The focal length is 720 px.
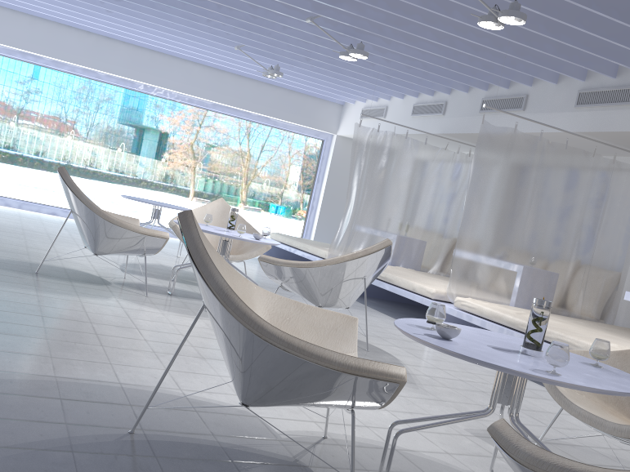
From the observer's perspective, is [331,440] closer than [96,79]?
Yes

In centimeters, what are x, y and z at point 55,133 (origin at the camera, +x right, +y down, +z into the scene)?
(-397, -157, 1103)

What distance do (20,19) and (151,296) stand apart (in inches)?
223

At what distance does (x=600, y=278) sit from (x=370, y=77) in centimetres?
361

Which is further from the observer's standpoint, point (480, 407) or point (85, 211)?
point (85, 211)

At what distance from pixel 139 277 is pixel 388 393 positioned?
4096mm

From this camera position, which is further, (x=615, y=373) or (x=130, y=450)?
(x=615, y=373)

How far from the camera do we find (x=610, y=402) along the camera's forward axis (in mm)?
3147

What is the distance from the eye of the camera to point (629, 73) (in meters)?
6.01

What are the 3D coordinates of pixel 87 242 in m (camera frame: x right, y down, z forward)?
(-1.57, 0.05, 4.97)

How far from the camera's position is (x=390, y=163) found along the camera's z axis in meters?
8.15

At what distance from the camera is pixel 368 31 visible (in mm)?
6339

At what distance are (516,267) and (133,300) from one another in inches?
132

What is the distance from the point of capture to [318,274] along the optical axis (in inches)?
184

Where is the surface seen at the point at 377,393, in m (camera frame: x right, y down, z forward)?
(0.18, 0.45, 2.06)

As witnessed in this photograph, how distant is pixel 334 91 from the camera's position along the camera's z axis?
396 inches

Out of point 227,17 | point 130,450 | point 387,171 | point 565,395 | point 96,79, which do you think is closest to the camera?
point 130,450

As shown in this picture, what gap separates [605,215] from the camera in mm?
6621

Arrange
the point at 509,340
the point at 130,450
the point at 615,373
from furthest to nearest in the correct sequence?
the point at 509,340 > the point at 615,373 > the point at 130,450

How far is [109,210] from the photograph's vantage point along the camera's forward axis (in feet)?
37.7

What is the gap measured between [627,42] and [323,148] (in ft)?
20.4

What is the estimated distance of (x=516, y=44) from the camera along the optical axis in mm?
6113

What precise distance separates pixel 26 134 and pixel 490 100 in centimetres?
699
